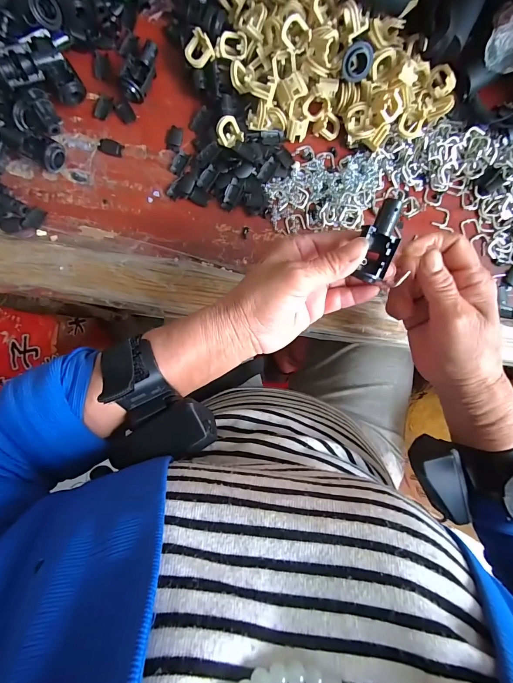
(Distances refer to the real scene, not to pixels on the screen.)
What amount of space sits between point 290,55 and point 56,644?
41.6 cm

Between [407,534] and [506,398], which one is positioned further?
[506,398]

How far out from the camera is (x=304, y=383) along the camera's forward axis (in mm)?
464

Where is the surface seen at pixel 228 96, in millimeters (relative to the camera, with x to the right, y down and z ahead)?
(-27, -235, 309)

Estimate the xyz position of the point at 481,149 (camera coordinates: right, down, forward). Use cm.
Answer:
(22.7, -19.3, 32.5)

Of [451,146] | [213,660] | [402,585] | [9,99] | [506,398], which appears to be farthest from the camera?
[451,146]

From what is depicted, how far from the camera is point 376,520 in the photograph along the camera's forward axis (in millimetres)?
162

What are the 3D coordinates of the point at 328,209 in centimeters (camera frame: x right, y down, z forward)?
(7.2, -13.2, 32.3)

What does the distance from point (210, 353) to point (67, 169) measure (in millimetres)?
254

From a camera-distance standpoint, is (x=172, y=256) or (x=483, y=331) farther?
(x=172, y=256)

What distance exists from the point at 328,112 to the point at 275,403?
0.293m

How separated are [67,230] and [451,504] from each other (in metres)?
0.418

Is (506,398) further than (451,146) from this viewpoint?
No

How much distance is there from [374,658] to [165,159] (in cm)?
39.0

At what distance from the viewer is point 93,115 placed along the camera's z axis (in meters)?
0.317

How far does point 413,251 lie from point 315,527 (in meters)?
0.190

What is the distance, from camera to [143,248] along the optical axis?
1.045 feet

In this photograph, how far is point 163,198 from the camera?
320mm

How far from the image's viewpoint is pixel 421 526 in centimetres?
16.5

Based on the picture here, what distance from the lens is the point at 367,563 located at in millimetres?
145

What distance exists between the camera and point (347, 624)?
0.445ft

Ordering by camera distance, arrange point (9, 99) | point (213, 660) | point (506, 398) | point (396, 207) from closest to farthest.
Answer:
point (213, 660) < point (396, 207) < point (506, 398) < point (9, 99)

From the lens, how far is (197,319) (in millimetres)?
218
